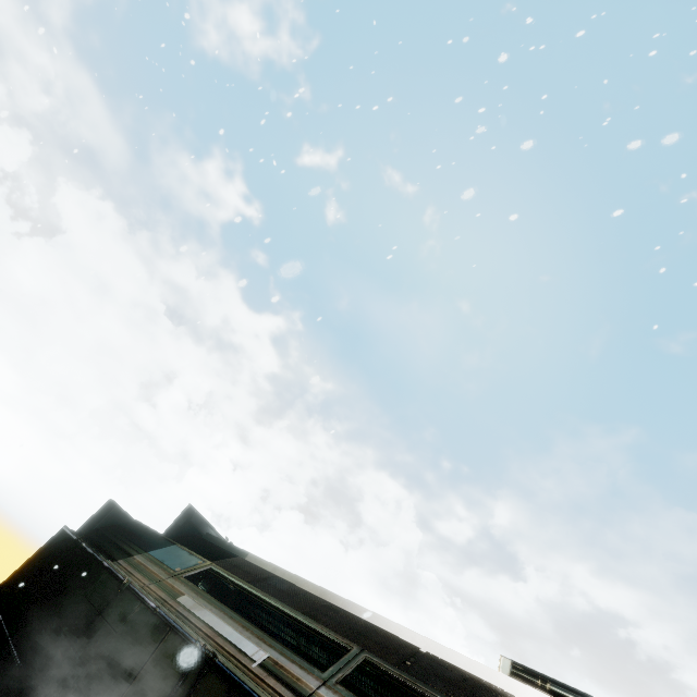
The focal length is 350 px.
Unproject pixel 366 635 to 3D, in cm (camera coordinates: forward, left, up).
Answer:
(590, -30, -486)

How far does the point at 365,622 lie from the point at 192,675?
3395mm

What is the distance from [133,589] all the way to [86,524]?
3815 millimetres

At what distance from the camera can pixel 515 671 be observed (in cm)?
717

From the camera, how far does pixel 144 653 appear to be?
4.46 metres

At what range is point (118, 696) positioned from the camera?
4145mm

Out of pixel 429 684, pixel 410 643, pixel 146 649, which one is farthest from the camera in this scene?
pixel 410 643

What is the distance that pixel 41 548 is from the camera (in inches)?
294

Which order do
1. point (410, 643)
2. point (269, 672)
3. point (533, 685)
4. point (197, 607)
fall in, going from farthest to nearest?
1. point (533, 685)
2. point (410, 643)
3. point (197, 607)
4. point (269, 672)

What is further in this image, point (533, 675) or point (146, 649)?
point (533, 675)

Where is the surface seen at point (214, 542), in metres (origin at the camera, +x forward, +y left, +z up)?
(9.88, 3.81, -5.51)

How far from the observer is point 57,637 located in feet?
17.3

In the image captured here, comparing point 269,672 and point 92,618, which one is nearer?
point 269,672

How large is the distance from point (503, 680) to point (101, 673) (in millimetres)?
5582

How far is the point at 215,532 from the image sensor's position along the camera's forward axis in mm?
10547

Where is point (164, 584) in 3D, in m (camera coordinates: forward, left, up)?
(5.90, 3.11, -3.99)

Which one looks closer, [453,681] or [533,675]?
[453,681]

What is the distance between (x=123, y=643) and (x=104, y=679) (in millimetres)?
369

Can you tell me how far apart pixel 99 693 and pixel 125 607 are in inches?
41.1

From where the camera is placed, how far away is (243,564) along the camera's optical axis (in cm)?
832

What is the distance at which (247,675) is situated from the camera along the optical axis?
401 cm

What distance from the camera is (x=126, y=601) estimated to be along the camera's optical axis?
529cm

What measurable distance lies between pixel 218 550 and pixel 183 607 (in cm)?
410
